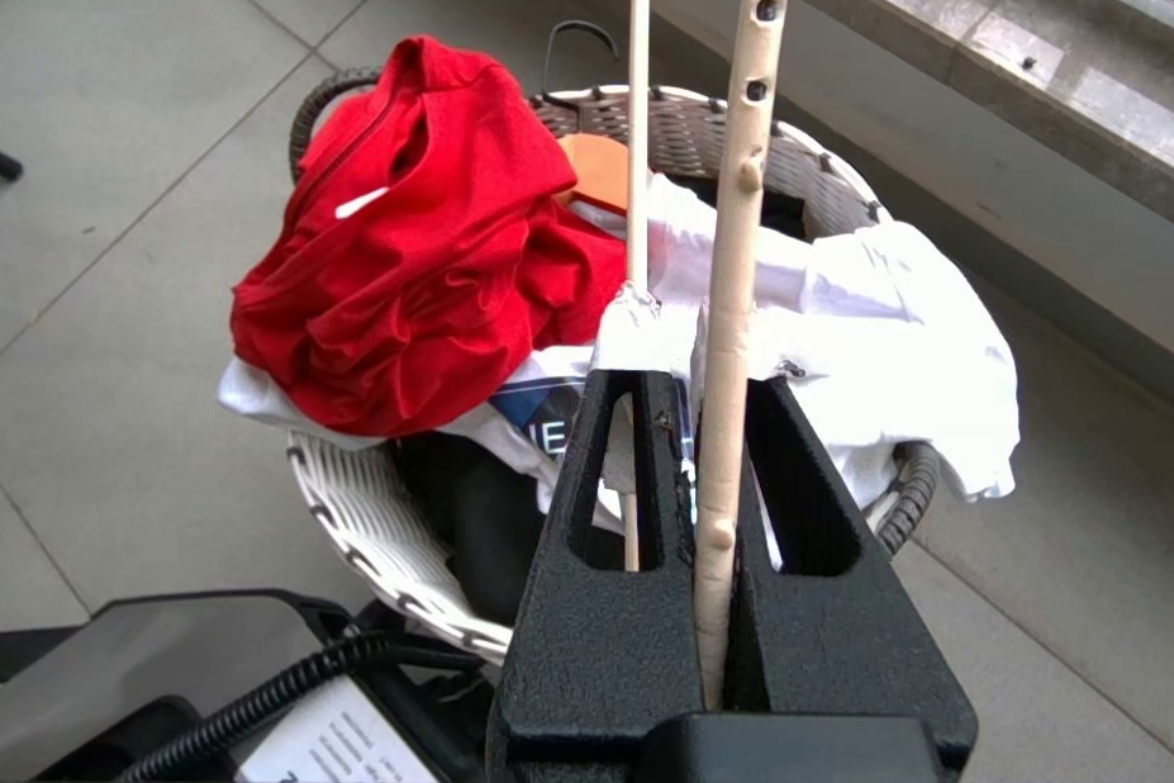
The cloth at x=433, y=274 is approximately eight inches in width.
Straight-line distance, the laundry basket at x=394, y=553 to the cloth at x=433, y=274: seven inches.
